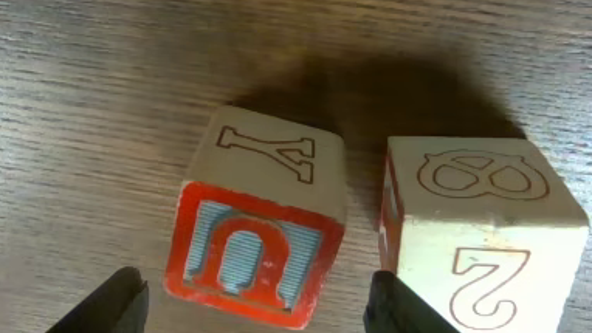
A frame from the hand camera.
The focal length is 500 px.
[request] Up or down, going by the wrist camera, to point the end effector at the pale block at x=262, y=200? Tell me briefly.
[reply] That's a move up.
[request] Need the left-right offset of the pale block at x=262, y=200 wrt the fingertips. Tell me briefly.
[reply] Should be 2 mm right.
